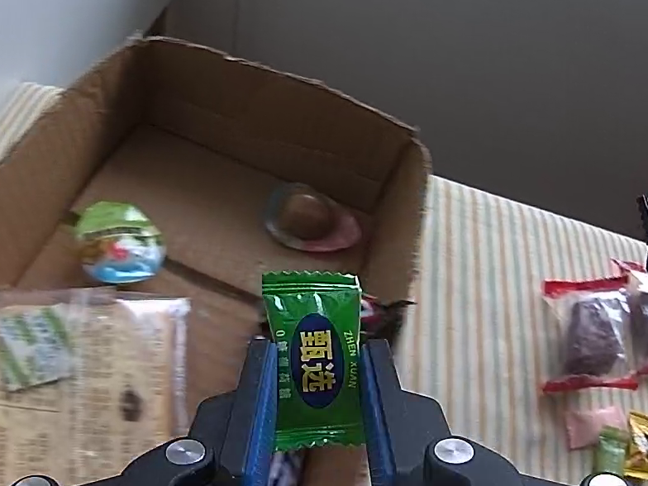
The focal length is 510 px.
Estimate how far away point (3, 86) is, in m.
0.284
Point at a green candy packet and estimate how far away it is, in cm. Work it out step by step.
Location: (312, 307)
Edge pixels: (310, 271), (323, 443)
Span in the image = √((323 − 310)² + (443 − 271)²) = 172 px
Physical span ≈ 4.3 cm
Distance = focal length × physical span ÷ span in the image = 510 × 4.3 ÷ 172 = 12.8 cm
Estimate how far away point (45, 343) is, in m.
0.165
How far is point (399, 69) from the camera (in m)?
0.693
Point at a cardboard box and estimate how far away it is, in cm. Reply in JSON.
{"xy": [183, 131], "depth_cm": 28.4}
